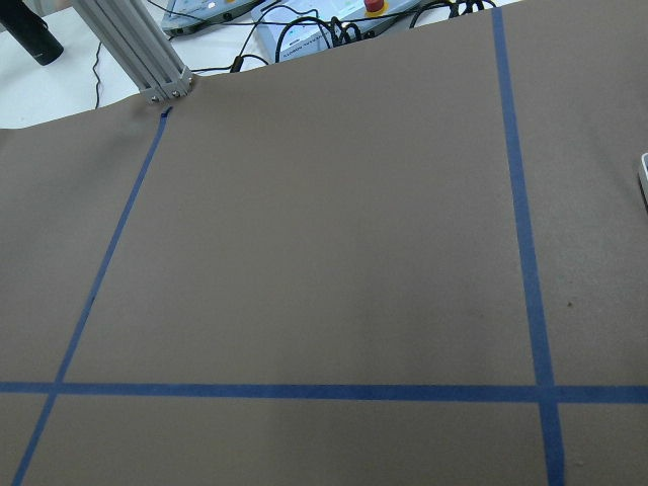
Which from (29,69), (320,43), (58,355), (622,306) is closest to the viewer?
(622,306)

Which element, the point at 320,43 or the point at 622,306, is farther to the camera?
the point at 320,43

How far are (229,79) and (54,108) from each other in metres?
0.604

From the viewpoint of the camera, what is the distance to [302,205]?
1.407ft

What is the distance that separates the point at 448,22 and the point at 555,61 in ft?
0.436

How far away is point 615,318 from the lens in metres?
0.286

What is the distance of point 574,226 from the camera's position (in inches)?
12.88

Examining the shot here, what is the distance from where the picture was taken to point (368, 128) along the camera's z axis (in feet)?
1.490

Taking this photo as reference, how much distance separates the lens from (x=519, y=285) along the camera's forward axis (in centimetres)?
31.8

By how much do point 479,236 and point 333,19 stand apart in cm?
38.6

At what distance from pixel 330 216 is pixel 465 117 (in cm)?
14.9

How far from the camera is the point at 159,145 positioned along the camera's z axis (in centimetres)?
56.4

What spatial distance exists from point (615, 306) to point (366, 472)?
0.185 metres

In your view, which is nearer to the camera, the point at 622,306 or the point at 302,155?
the point at 622,306

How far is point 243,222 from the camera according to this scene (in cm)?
44.3

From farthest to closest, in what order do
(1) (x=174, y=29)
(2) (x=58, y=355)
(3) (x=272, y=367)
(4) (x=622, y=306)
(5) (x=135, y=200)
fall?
1. (1) (x=174, y=29)
2. (5) (x=135, y=200)
3. (2) (x=58, y=355)
4. (3) (x=272, y=367)
5. (4) (x=622, y=306)

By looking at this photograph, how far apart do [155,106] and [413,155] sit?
372 millimetres

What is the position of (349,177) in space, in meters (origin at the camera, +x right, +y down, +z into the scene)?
(0.022, -0.058, 0.426)

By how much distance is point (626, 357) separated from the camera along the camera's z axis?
272 millimetres

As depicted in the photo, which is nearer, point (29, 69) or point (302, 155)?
point (302, 155)

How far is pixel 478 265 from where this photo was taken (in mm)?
336

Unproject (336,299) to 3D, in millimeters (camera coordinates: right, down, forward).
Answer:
(9, 45, 362)

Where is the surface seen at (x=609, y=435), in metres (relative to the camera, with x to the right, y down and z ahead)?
(0.155, 0.106, 0.254)
